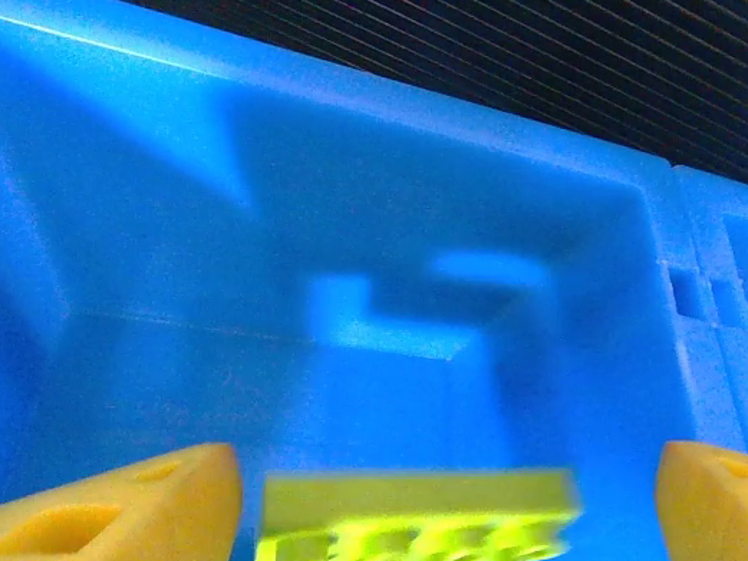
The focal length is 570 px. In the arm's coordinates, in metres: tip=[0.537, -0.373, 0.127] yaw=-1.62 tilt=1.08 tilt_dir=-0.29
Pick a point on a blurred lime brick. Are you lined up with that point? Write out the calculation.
Blurred lime brick: pixel (422, 520)
Spot straight below the gripper: (444, 477)
Error right in the image: about -0.004 m
Error up in the image: about -0.006 m
Image right, in the arm's axes = (cos(yaw), sin(yaw)) = (cos(-1.62), sin(-1.62)) = (-0.049, -0.999)
Image up, in the arm's axes = (-sin(yaw), cos(yaw)) = (0.999, -0.049)
Move = error right * image right + error up * image up = -0.004 * (-0.049, -0.999) + (-0.006) * (0.999, -0.049) = (-0.006, 0.004) m
Target = tip + move = (0.537, -0.373) + (-0.006, 0.004) = (0.531, -0.369) m
Length of the move = sqrt((-0.006)^2 + 0.004^2) = 0.007 m
Lined up (within 0.02 m)? 0.007 < 0.02, so yes
